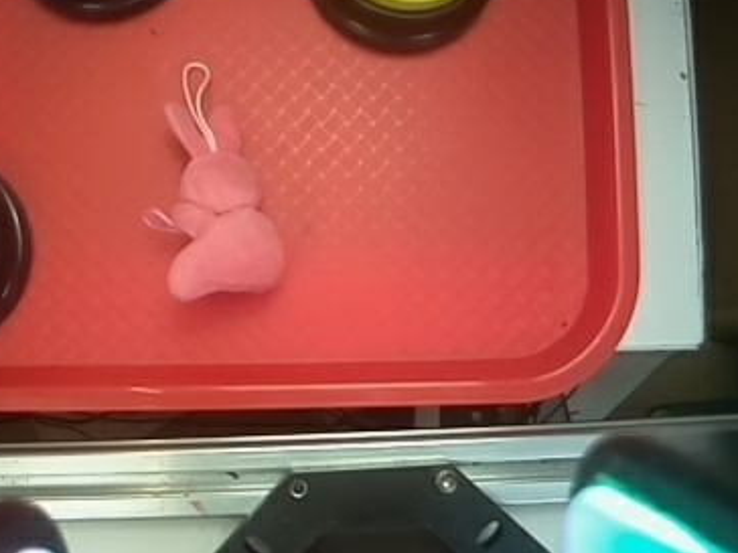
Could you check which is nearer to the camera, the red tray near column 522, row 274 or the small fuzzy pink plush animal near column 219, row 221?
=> In this photo, of the red tray near column 522, row 274 and the small fuzzy pink plush animal near column 219, row 221, the one closer to the camera is the small fuzzy pink plush animal.
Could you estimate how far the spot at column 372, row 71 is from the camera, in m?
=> Relative to the camera, the spot at column 372, row 71 sits at a depth of 0.305 metres.
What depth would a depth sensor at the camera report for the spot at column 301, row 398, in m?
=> The spot at column 301, row 398 lies at roughly 0.280 metres from the camera.
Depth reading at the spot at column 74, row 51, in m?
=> As far as I can tell, the spot at column 74, row 51 is 0.295 metres from the camera.
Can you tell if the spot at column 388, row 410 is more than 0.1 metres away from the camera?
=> Yes.
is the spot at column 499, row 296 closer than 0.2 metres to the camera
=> No.
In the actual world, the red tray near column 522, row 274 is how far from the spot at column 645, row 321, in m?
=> The segment joining the red tray near column 522, row 274 and the spot at column 645, row 321 has a length of 0.062 metres.
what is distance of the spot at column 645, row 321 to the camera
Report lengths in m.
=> The range from the camera to the spot at column 645, row 321 is 0.309 metres.
